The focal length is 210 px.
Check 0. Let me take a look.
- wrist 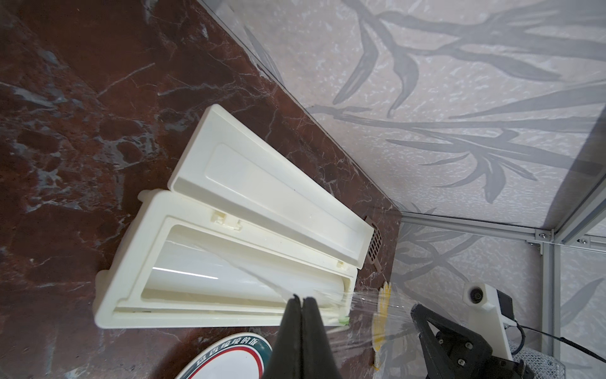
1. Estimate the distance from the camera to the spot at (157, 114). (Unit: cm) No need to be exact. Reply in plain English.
Approximately 22 cm.
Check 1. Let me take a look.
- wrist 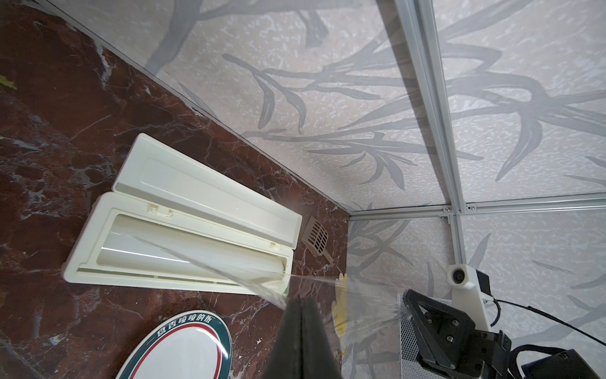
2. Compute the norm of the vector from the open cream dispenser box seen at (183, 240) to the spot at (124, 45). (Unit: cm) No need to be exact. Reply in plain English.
approx 30 cm
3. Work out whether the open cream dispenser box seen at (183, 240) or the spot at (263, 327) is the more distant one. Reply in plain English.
I think the spot at (263, 327).
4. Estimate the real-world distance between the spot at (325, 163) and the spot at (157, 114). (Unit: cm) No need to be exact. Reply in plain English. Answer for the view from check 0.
Best guess: 29 cm.
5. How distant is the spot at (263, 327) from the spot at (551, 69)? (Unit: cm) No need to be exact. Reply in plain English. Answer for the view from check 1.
My estimate is 65 cm.
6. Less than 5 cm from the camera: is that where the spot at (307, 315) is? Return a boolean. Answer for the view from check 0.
false
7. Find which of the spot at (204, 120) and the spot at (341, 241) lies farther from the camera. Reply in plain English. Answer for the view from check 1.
The spot at (341, 241) is the farther one.
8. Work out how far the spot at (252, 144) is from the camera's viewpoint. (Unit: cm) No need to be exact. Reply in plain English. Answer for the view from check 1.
Roughly 54 cm from the viewpoint.
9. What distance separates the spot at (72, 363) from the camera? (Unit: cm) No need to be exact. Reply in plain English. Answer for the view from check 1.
The camera is 26 cm from the spot at (72, 363).
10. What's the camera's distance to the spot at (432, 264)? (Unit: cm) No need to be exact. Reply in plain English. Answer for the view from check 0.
I'd say 72 cm.
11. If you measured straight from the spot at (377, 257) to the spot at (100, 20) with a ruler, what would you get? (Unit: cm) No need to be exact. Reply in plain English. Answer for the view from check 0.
The distance is about 69 cm.
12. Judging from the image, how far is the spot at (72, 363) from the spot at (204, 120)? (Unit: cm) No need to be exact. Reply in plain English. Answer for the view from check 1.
Somewhere around 38 cm.
